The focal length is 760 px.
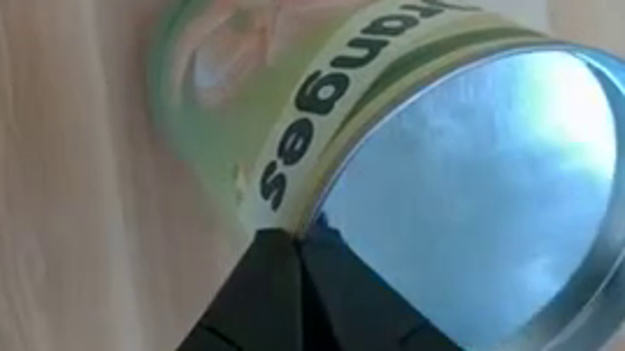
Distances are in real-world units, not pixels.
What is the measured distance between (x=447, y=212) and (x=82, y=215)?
0.120 meters

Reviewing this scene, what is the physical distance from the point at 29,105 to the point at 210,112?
0.273ft

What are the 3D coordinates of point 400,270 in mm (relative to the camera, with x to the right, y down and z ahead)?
(14, 16, 134)

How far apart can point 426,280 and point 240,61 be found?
0.171 feet

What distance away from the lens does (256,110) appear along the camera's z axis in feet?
0.421

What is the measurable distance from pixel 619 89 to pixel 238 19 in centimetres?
7.2

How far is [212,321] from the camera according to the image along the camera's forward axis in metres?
0.075

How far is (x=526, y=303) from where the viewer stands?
0.144 m

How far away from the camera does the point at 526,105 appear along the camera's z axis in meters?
0.132

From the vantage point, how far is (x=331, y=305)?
8.2cm

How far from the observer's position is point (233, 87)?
0.462 ft

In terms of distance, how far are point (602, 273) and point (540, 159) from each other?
25mm

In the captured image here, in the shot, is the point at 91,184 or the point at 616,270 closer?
the point at 616,270

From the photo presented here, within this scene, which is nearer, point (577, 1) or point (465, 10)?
point (465, 10)

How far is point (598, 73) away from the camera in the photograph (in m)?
0.129

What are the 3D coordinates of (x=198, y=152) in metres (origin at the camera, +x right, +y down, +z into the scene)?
(-0.025, -0.005, 0.159)

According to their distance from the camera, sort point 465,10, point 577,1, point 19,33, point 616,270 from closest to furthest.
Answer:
point 465,10 → point 616,270 → point 19,33 → point 577,1

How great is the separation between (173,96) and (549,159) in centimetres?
8.6

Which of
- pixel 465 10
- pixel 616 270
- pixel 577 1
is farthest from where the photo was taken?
pixel 577 1

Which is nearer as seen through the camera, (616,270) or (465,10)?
(465,10)

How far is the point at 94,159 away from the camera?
21.1 centimetres

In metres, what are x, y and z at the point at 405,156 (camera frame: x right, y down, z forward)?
(0.015, -0.003, 0.129)

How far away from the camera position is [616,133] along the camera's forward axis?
138 millimetres
